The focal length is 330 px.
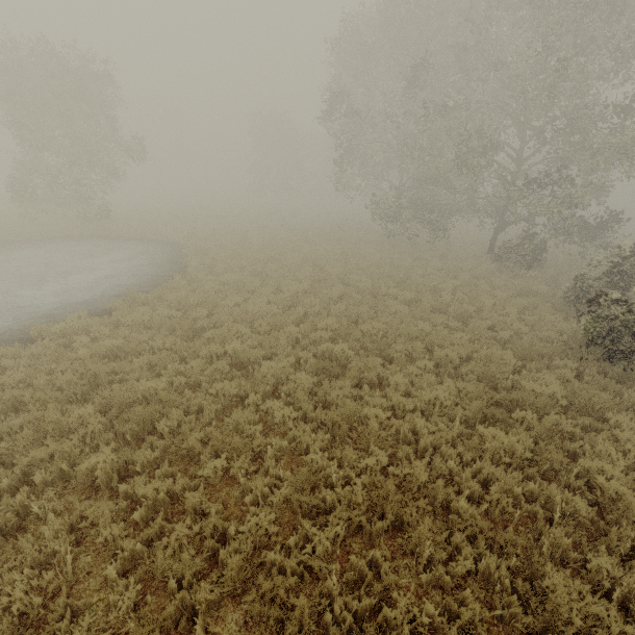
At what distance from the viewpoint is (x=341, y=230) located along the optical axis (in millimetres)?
28061

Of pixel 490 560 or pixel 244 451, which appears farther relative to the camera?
pixel 244 451

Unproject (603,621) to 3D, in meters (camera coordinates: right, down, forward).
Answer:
(3.20, 3.41, 3.62)

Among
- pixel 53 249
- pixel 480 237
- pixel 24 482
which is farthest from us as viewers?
pixel 480 237

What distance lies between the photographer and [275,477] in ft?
18.7

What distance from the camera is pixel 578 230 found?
18.5m

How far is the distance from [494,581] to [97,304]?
14093mm

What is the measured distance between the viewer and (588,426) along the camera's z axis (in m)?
7.12

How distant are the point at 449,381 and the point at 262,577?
6064 mm

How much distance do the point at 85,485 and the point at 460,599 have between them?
224 inches

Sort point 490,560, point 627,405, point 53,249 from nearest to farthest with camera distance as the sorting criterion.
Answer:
1. point 490,560
2. point 627,405
3. point 53,249

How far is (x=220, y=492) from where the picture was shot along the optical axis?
5468 millimetres

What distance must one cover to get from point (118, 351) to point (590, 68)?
814 inches

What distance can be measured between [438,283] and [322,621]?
15.1 m

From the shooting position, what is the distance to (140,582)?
4.15m

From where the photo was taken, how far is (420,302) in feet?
42.4

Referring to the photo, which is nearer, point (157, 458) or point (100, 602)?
point (100, 602)

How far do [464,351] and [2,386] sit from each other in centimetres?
1104

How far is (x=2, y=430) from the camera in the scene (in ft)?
19.6

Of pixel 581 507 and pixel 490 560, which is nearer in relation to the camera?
pixel 490 560

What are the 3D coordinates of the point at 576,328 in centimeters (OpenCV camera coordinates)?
(884, 38, 1121)

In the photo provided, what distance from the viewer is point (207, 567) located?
4.42m

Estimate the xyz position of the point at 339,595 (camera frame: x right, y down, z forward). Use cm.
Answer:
(27, 329, 389)
